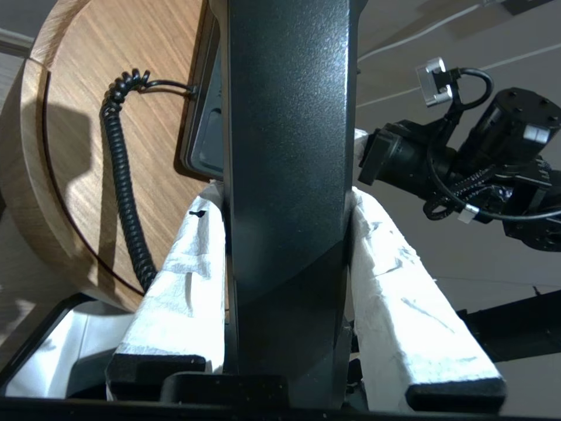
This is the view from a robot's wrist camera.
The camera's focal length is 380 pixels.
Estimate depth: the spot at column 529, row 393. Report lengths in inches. 31
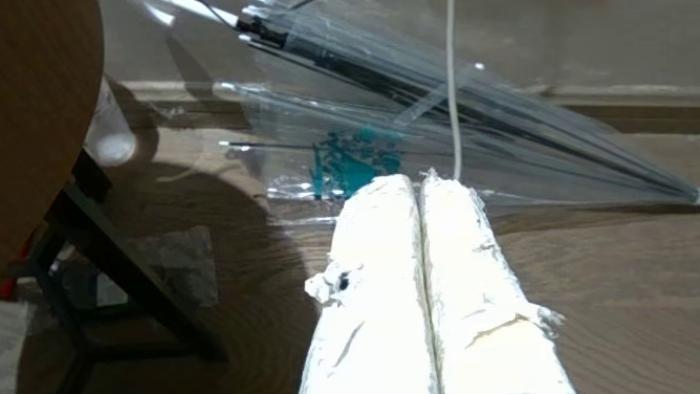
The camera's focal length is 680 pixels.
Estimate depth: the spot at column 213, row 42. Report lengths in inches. 30
